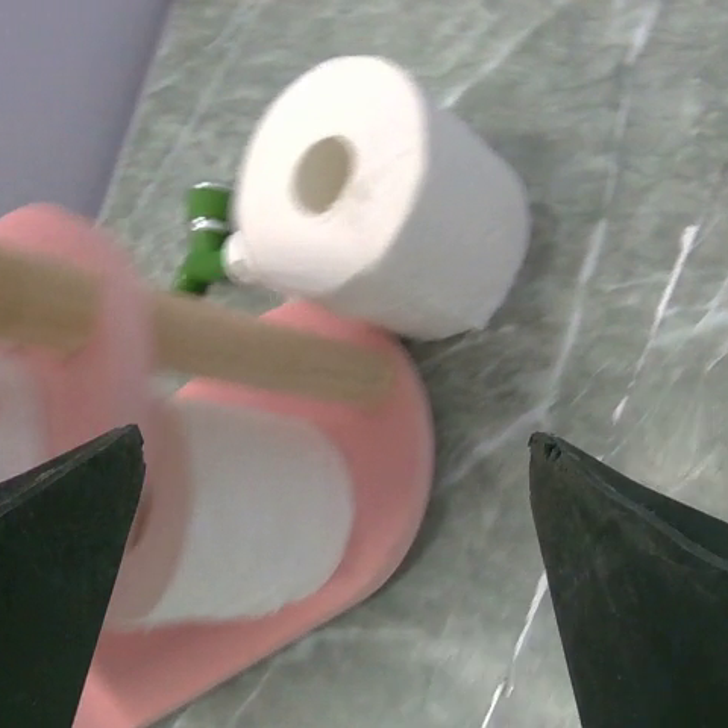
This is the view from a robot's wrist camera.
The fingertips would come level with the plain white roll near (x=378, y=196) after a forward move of 144 mm.
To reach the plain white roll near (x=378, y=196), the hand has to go right.
